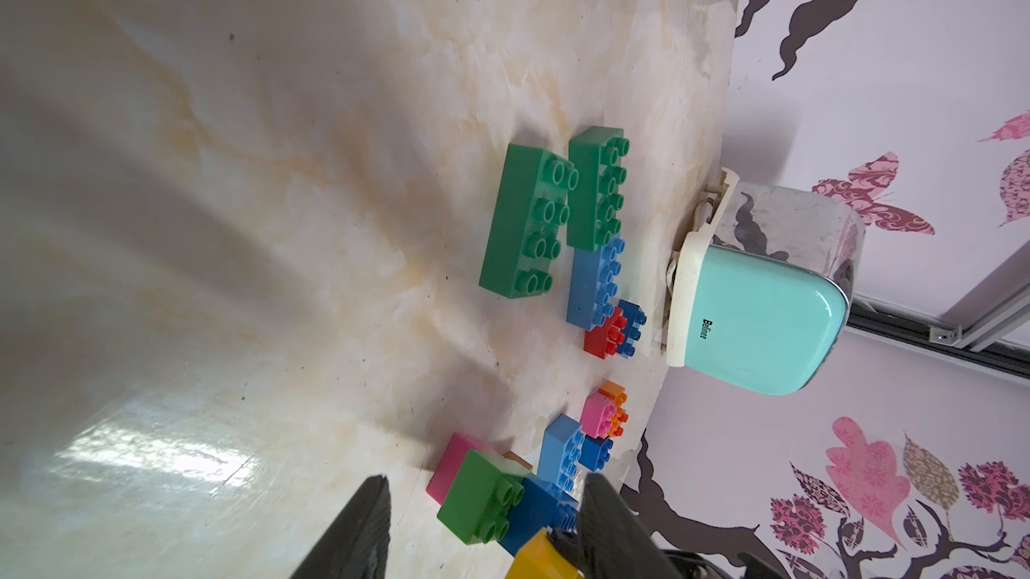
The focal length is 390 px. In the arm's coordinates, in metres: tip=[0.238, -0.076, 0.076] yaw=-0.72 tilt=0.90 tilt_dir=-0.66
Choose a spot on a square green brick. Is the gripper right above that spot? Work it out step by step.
Square green brick: pixel (479, 499)
Spot straight below the gripper: (332, 389)
Gap right in the picture ~ 0.040 m
Gap up in the picture ~ -0.066 m
Picture right, in the arm's axes = (cos(yaw), sin(yaw)) = (cos(-0.72), sin(-0.72)) = (0.752, -0.659)
Picture up, in the arm's axes = (-sin(yaw), cos(yaw)) = (0.659, 0.752)
Move = gap right * picture right + gap up * picture up = 0.040 * (0.752, -0.659) + (-0.066) * (0.659, 0.752) = (-0.013, -0.076) m
Target = tip + move = (0.238, -0.076) + (-0.013, -0.076) = (0.225, -0.152) m
Distance to move = sqrt((-0.013)**2 + (-0.076)**2) = 0.077 m
Lined up (within 0.02 m)? 0.077 >= 0.02, so no
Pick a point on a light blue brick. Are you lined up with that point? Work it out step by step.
Light blue brick: pixel (592, 286)
Spot straight below the gripper: (332, 389)
Gap right in the picture ~ 0.180 m
Gap up in the picture ~ -0.025 m (measured parallel to the ground, though from here the point appears above the landing spot)
Picture right, in the arm's axes = (cos(yaw), sin(yaw)) = (cos(-0.72), sin(-0.72)) = (0.752, -0.659)
Picture up, in the arm's axes = (-sin(yaw), cos(yaw)) = (0.659, 0.752)
Move = gap right * picture right + gap up * picture up = 0.180 * (0.752, -0.659) + (-0.025) * (0.659, 0.752) = (0.119, -0.137) m
Target = tip + move = (0.238, -0.076) + (0.119, -0.137) = (0.357, -0.213) m
Distance to move = sqrt(0.119**2 + (-0.137)**2) = 0.181 m
Lined up (within 0.02 m)? 0.181 >= 0.02, so no
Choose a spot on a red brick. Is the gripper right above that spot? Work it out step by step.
Red brick: pixel (607, 339)
Spot straight below the gripper: (332, 389)
Gap right in the picture ~ 0.227 m
Gap up in the picture ~ -0.087 m (measured parallel to the ground, though from here the point appears above the landing spot)
Picture right, in the arm's axes = (cos(yaw), sin(yaw)) = (cos(-0.72), sin(-0.72)) = (0.752, -0.659)
Picture up, in the arm's axes = (-sin(yaw), cos(yaw)) = (0.659, 0.752)
Move = gap right * picture right + gap up * picture up = 0.227 * (0.752, -0.659) + (-0.087) * (0.659, 0.752) = (0.113, -0.215) m
Target = tip + move = (0.238, -0.076) + (0.113, -0.215) = (0.351, -0.291) m
Distance to move = sqrt(0.113**2 + (-0.215)**2) = 0.243 m
Lined up (within 0.02 m)? 0.243 >= 0.02, so no
